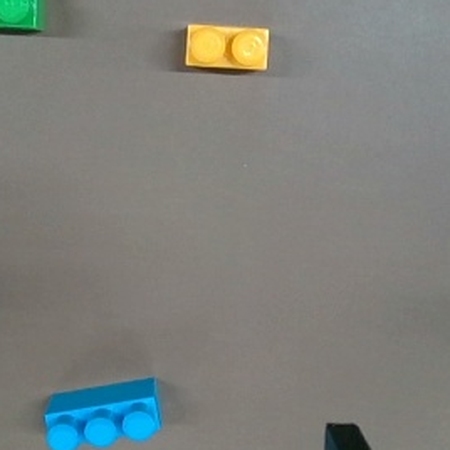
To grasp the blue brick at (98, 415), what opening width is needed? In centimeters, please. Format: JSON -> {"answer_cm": 5.3}
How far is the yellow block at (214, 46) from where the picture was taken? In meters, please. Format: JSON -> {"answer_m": 0.490}
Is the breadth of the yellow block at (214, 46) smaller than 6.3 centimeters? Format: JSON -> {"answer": true}
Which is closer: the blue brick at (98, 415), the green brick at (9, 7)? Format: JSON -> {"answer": "green brick"}
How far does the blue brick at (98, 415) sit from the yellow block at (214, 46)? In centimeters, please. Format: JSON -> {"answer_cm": 31.9}
